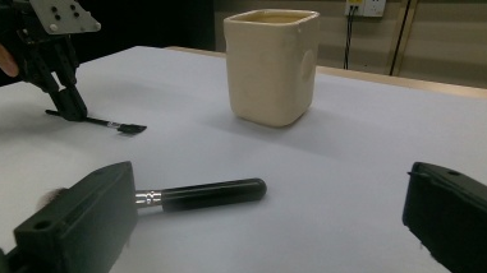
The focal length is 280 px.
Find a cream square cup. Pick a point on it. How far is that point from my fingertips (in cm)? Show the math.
Where the fingertips would meet: pixel (265, 168), depth ≈ 11.2 cm
Cream square cup: pixel (271, 35), depth ≈ 24.9 cm
Forward = object depth − fingertip depth = 24.9 − 11.2 = 13.7 cm
Right of the fingertips ≈ 1.6 cm
Down from the fingertips ≈ -11.2 cm
Distance = √(forward² + right² + down²) = √(13.7² + 1.6² + (-11.2)²) = 17.8 cm
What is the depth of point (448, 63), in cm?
123.6
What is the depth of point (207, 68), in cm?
49.8
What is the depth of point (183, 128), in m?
0.320
